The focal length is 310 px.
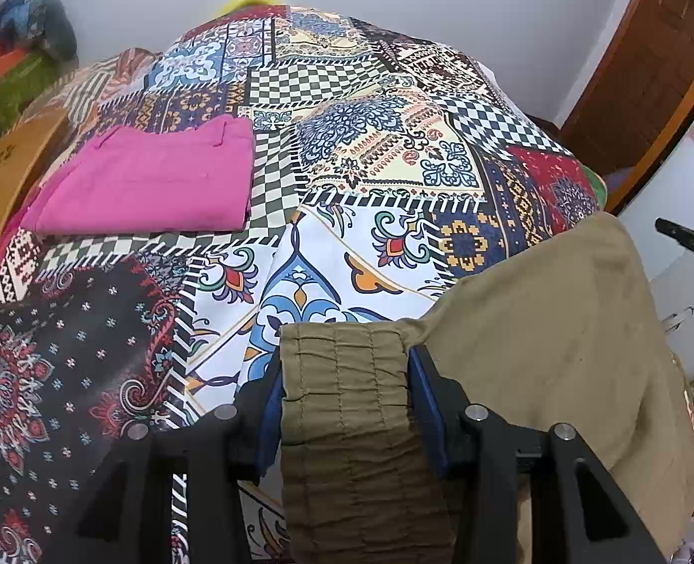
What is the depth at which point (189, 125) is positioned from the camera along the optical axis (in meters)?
0.308

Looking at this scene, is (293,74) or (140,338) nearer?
(140,338)

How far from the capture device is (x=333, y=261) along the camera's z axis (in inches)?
7.36

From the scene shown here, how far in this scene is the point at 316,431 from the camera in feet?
0.312

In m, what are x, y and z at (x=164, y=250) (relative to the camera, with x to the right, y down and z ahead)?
(-0.137, -0.023, 0.200)

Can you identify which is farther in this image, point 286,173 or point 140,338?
point 286,173

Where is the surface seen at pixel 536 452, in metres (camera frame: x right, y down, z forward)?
(0.052, 0.047, 0.063)

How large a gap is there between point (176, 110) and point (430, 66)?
0.396 meters

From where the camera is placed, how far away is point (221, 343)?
174 mm

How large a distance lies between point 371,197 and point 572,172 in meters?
0.337

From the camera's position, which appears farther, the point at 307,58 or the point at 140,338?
the point at 307,58

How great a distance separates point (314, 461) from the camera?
9.1 centimetres

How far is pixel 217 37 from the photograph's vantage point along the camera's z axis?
37.7 centimetres

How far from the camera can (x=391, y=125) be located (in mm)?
248

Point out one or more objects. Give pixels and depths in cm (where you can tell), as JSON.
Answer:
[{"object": "brown pants", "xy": [550, 335]}, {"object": "patchwork bedspread", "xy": [350, 146], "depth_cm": 22.7}]

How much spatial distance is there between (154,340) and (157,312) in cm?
1.9

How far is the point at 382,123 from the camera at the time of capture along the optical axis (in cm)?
24.7

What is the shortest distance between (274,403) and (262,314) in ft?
0.227
